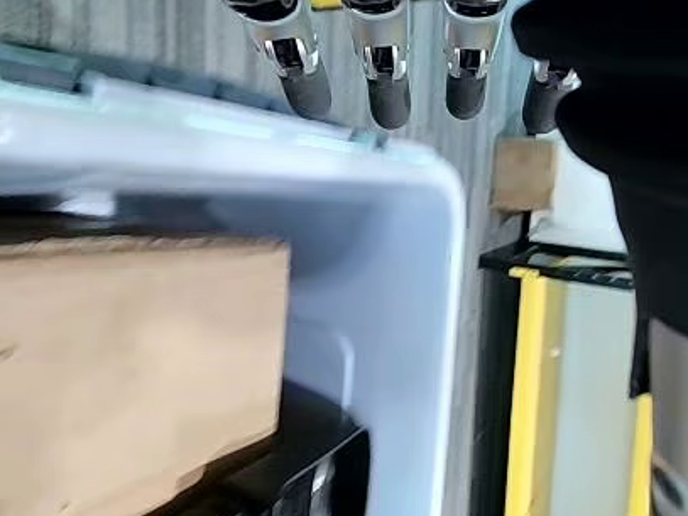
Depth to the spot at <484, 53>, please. around 0.154 meters
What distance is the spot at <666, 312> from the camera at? around 0.064 meters
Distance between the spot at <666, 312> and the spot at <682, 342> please around 0.004 meters
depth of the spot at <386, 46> around 0.154 meters
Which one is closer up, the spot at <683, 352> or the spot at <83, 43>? the spot at <683, 352>
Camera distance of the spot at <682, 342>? around 0.064 meters
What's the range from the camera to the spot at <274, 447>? around 0.367 meters
